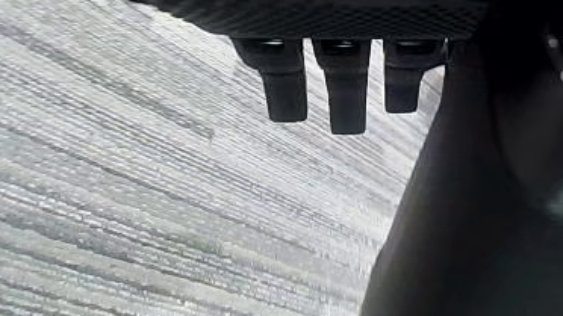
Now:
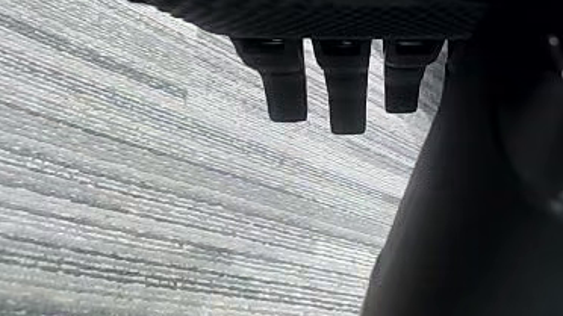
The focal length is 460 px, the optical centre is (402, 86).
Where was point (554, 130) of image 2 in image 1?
on the gripper
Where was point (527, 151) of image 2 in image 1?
on the gripper
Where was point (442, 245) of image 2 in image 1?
on the gripper
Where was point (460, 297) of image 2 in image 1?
on the gripper
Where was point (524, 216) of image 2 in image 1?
on the gripper
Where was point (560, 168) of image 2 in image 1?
on the gripper
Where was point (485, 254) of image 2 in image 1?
on the gripper
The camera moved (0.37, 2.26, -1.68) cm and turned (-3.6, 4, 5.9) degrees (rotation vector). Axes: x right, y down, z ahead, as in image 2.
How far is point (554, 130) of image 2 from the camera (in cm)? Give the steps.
Match in image 1: it moves with the camera, so can't triangulate
Depth ≈ 5.3 cm
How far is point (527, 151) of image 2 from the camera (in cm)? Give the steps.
Match in image 1: it moves with the camera, so can't triangulate
Depth ≈ 5.4 cm
